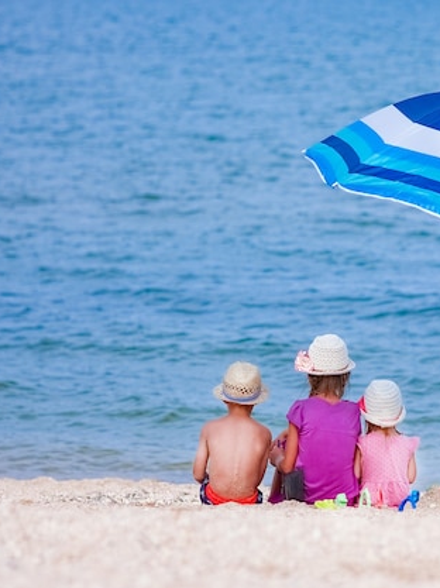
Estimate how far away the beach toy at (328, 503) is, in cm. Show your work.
Edges: (315, 508), (347, 498)
Real size ~ 14.7 cm
Size in pixels = sqrt((347 - 315)**2 + (508 - 498)**2) = 34 px
Focal length ~ 2440 px
Depth = focal length * real size / size in pixels = 2440 * 14.7 / 34 = 1054.9 cm
